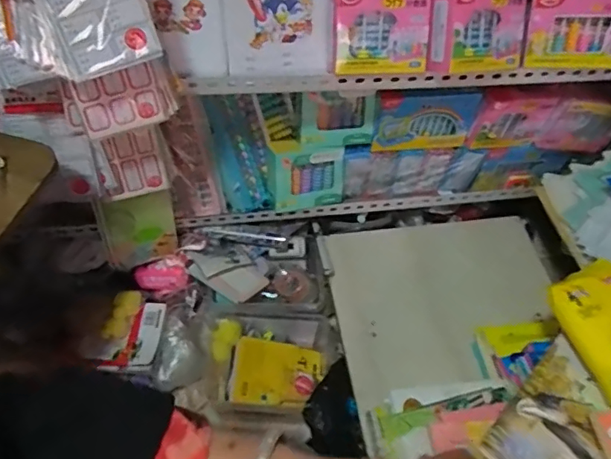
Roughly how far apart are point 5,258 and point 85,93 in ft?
1.374

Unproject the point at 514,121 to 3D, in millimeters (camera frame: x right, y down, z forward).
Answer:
(359, -188, 896)

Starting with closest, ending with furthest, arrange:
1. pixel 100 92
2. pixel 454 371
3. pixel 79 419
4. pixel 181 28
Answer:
pixel 79 419
pixel 100 92
pixel 181 28
pixel 454 371

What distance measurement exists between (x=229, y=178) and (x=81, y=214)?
0.835 ft

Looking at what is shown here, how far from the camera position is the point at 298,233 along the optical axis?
98.3 cm

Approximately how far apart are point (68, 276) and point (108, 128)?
0.403 m

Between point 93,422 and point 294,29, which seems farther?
point 294,29

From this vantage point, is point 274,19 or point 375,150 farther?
point 375,150

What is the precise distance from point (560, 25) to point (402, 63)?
235mm

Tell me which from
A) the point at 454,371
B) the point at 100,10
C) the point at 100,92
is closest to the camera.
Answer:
the point at 100,10

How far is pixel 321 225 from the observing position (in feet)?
3.198

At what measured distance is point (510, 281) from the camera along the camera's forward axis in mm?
998

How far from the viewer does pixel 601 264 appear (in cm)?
67.0

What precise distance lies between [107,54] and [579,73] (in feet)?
2.162

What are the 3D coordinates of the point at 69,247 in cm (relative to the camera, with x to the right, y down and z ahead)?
(-40.6, 2.9, 87.2)

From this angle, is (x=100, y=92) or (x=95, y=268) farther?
(x=95, y=268)

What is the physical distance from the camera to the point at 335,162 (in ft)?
2.938

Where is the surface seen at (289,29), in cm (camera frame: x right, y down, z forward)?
(-2.2, -27.2, 68.1)

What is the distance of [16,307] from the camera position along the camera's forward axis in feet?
2.855

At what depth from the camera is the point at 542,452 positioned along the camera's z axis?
22.60 inches

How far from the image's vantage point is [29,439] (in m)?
0.390

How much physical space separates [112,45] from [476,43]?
0.478m

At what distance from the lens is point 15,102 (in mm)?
596
